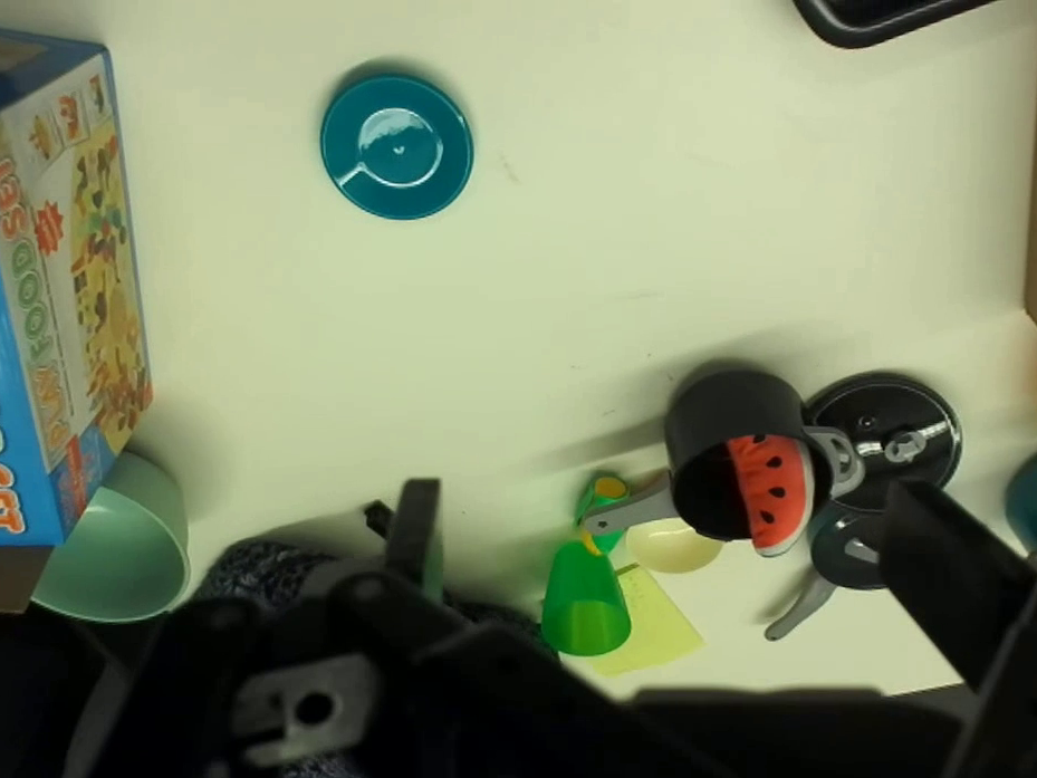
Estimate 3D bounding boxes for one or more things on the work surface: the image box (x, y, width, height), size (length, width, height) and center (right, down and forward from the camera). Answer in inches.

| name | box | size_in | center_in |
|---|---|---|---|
| black toy pot | [583, 366, 281, 175] | [8.4, 4.4, 3.6] | [6.3, 1.6, 24.5] |

